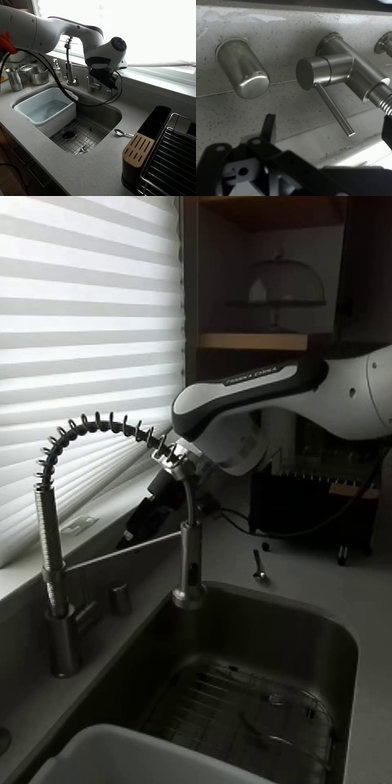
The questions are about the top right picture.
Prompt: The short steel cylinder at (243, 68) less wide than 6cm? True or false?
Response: True.

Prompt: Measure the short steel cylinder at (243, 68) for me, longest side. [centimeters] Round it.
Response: About 8cm.

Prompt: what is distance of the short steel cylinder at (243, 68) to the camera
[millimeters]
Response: About 215mm from the camera.

